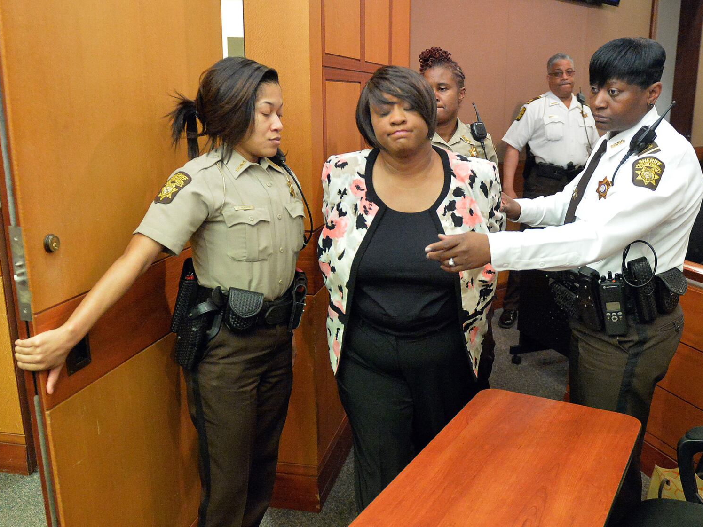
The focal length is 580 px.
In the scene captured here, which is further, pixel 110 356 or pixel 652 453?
pixel 652 453

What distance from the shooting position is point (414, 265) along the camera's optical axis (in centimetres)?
149

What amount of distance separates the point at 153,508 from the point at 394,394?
2.53ft

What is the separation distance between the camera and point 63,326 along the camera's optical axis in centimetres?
117

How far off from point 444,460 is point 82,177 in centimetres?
97

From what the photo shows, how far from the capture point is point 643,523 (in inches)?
47.2

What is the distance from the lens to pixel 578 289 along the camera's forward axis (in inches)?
65.1

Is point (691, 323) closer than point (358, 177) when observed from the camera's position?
No

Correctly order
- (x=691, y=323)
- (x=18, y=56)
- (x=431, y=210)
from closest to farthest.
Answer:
(x=18, y=56) < (x=431, y=210) < (x=691, y=323)

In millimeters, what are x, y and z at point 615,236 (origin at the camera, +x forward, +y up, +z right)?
(1489, 70, 676)

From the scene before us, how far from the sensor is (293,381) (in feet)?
7.02

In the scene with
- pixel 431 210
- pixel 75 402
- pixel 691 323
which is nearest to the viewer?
pixel 75 402

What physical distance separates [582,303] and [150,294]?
1.20m

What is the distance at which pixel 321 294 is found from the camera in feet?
7.09

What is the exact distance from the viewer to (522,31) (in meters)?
4.60

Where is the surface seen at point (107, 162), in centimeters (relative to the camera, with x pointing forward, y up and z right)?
(135, 24, -57)

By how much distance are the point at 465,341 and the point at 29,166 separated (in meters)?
1.13

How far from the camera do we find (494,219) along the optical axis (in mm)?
1643

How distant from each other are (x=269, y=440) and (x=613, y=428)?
949mm

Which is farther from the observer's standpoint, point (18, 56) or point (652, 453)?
point (652, 453)

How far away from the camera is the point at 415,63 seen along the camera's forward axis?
13.4ft

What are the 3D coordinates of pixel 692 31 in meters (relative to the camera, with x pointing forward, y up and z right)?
(5.78, 2.30, 3.39)

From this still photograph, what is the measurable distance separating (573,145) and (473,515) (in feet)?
11.4
